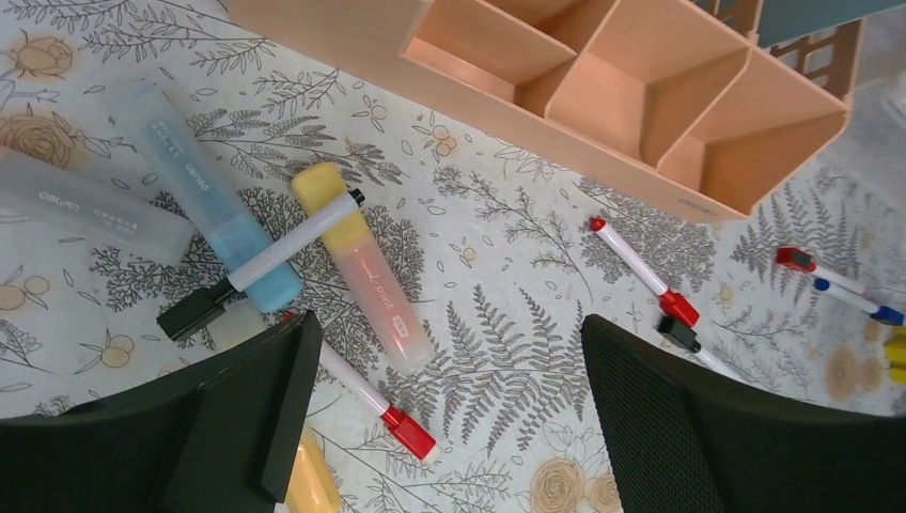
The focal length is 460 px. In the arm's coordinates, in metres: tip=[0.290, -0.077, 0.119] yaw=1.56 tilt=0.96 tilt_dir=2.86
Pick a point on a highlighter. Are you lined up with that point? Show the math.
Highlighter: at (318, 184)
Where the gripper would land if lowered vertically: (385, 304)
Error right in the image ≈ -0.034 m
Error up in the image ≈ 0.059 m
Image right, in the arm's axes = (cos(yaw), sin(yaw)) = (cos(1.56), sin(1.56)) = (0.011, 1.000)
Image up, in the arm's axes = (-sin(yaw), cos(yaw)) = (-1.000, 0.011)
Move = error right * image right + error up * image up = -0.034 * (0.011, 1.000) + 0.059 * (-1.000, 0.011) = (-0.059, -0.033) m
Target = tip + move = (0.290, -0.077) + (-0.059, -0.033) = (0.231, -0.110) m
Length of the move = sqrt((-0.059)^2 + (-0.033)^2) = 0.068 m
Lined up (within 0.02 m)? 0.068 >= 0.02, so no
